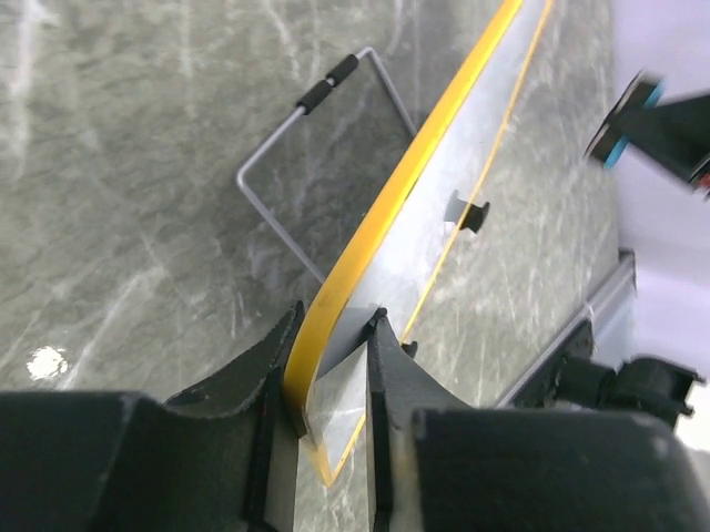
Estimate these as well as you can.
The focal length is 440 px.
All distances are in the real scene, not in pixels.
As the crow flies, the spot at pixel x=288, y=81 to the spot at pixel x=533, y=245 is 14.0 in.
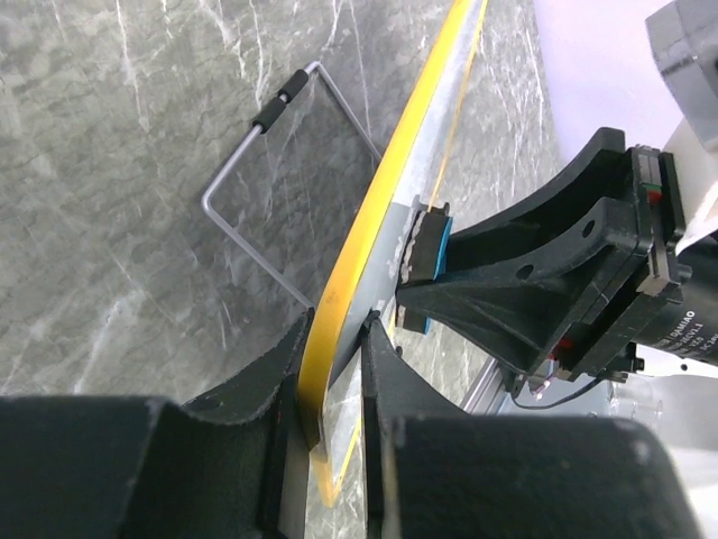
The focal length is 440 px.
As the crow flies, the spot at pixel x=580, y=233 to the spot at pixel x=35, y=24 is 9.9 in.
